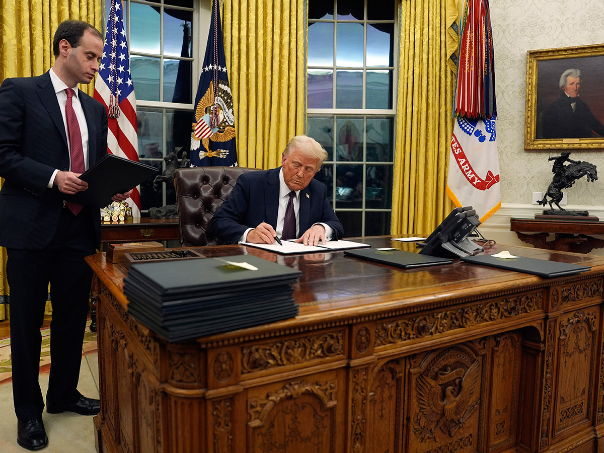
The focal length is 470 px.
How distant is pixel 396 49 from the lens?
16.3ft

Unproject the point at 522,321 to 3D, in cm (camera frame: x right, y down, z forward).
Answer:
(77, 33, 164)

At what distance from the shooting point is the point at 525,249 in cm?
228

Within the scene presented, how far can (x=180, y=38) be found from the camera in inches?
180

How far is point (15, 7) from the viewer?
11.8 feet

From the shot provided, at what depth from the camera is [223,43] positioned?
4.30 metres

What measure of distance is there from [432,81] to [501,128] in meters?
0.88

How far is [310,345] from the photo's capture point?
1191 millimetres

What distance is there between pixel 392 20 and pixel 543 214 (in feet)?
8.24

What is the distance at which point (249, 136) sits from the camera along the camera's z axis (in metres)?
4.44

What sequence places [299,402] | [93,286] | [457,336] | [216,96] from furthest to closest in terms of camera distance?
[216,96] > [93,286] > [457,336] > [299,402]

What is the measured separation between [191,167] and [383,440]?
7.24 ft

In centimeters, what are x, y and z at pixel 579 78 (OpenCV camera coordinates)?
(270, -144, 454)

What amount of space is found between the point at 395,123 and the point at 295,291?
384 cm

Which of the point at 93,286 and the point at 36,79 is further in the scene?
the point at 93,286

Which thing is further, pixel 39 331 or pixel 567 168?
pixel 567 168

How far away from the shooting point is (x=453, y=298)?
1378mm

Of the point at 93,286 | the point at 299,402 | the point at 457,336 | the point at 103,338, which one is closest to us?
the point at 299,402

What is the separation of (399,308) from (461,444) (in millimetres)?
708

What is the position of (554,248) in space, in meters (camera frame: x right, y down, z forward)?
(2.35, 0.20, 4.34)

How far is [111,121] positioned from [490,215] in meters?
3.65

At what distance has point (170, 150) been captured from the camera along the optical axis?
15.0 feet

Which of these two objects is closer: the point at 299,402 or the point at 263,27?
the point at 299,402
